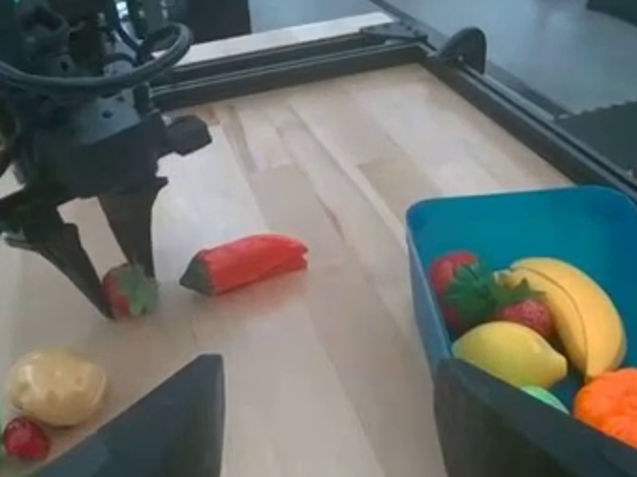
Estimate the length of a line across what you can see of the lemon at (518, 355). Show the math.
True size ≈ 5.0 cm
Edge pixels: (468, 331), (563, 377)
Size in the image = √((563 - 468)² + (377 - 331)²) = 106 px
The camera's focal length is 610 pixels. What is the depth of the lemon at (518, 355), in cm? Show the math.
Depth = focal length × true size / size in the image = 610 × 5.0 / 106 = 28.8 cm
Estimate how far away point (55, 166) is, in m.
0.335
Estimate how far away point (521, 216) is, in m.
0.363
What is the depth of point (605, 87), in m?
2.447
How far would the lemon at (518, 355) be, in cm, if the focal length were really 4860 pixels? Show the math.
Depth = focal length × true size / size in the image = 4860 × 5.0 / 106 = 229.2 cm
